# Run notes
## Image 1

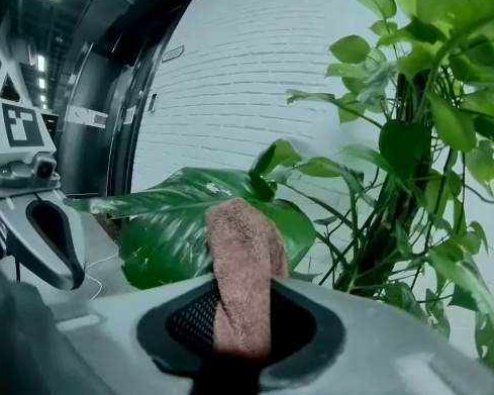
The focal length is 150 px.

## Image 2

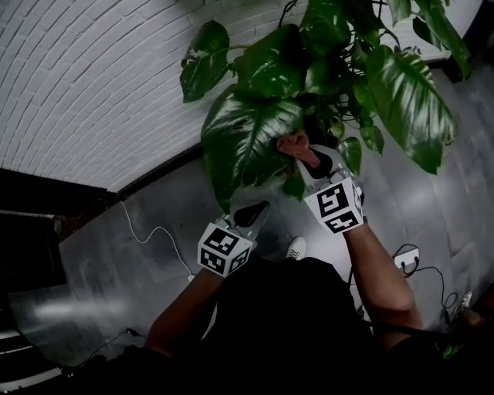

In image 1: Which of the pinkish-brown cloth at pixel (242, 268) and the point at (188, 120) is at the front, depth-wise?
The pinkish-brown cloth at pixel (242, 268)
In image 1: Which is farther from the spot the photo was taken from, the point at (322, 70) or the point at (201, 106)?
The point at (201, 106)
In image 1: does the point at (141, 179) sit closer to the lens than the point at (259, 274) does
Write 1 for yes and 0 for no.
0
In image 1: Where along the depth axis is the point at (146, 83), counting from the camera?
~96.0 cm
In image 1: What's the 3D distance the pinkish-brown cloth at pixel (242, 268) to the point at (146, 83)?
~156.9 cm
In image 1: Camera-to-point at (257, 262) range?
~8.1 cm
